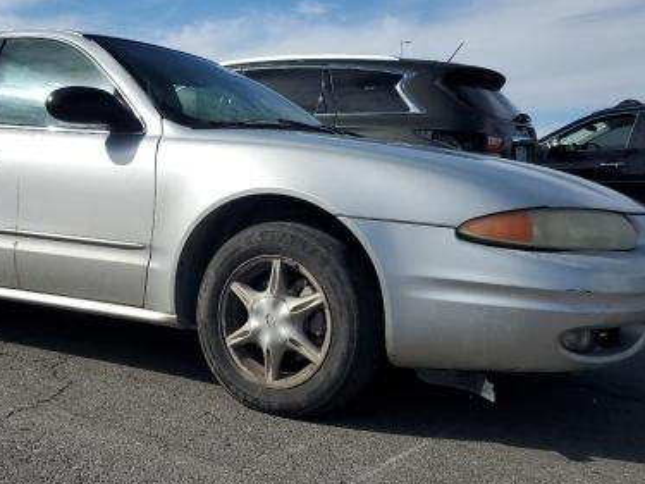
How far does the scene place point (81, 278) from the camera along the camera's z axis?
12.8 feet

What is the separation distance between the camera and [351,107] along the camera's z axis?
776 centimetres

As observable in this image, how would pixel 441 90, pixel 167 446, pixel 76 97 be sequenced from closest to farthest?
pixel 167 446 < pixel 76 97 < pixel 441 90

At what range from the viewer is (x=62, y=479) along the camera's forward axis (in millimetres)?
2783

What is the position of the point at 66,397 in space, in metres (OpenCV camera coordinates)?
(-1.02, 0.62, 3.67)

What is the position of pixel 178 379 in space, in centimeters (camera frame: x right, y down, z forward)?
(-62, 59, 402)

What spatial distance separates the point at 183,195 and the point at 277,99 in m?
1.33

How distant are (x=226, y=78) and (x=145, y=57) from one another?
1.58ft

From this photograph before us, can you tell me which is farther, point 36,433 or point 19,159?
point 19,159

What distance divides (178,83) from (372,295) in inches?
60.3

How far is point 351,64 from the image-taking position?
7.87 m

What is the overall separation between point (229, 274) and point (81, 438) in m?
0.83

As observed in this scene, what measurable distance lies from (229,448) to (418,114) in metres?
4.66

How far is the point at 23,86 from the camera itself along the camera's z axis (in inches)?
169

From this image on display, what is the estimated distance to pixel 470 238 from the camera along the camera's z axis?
3.27 meters

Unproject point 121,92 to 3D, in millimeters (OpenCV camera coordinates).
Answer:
(-873, -650, 4028)

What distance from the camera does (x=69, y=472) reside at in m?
2.84

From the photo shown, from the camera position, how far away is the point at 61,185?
393cm

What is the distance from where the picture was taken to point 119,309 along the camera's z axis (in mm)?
3846

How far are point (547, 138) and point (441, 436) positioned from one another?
7.88 metres

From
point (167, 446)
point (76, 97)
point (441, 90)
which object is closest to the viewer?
point (167, 446)

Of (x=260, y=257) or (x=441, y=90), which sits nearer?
(x=260, y=257)

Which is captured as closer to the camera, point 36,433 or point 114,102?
point 36,433
